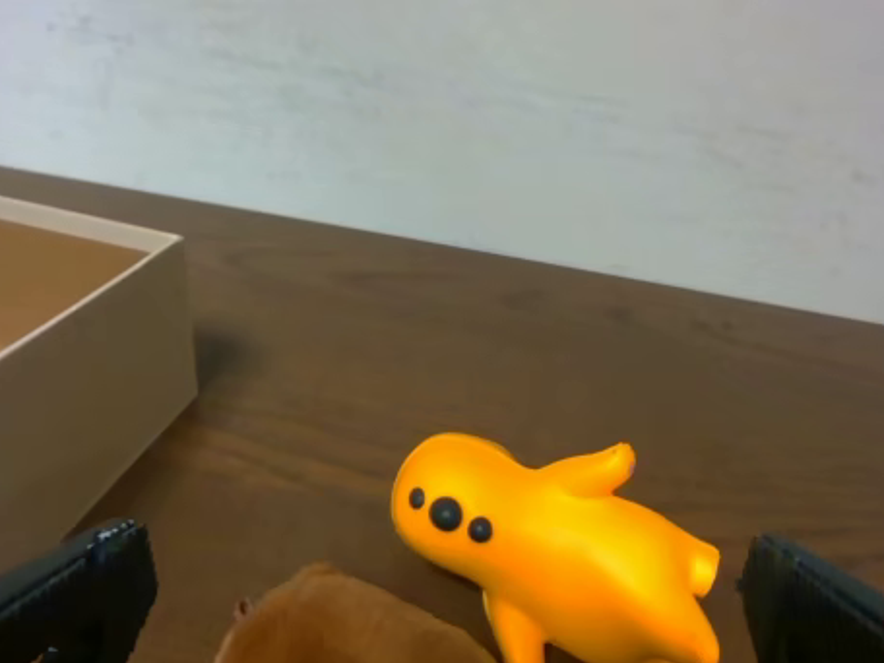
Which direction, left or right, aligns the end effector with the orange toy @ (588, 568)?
Right
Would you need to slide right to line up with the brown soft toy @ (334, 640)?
Nope
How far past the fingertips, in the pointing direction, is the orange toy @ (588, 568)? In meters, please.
0.108m
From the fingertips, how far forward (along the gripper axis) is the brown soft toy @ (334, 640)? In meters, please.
0.067m
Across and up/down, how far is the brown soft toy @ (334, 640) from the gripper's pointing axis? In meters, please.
Left: 0.034m, then down: 0.093m
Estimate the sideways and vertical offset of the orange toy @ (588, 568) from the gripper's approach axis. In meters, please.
Right: 0.054m, then down: 0.103m
